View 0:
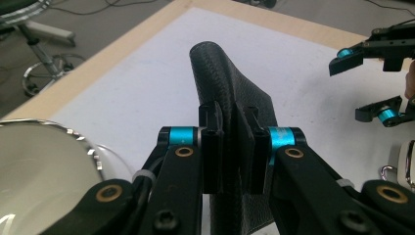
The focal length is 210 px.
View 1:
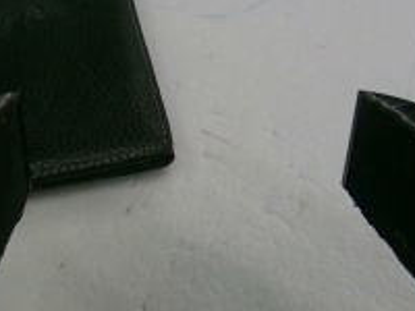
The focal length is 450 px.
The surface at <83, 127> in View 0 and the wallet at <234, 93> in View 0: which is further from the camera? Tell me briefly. The surface at <83, 127> in View 0 is more distant.
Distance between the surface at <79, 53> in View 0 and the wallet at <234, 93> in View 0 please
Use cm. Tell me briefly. I'd say 153.1 cm.
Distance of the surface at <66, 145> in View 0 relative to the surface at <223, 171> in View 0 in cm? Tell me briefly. Around 13.1 cm.
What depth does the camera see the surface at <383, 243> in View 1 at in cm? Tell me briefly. About 14.6 cm from the camera.
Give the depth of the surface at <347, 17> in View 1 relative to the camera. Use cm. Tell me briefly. Approximately 21.2 cm.
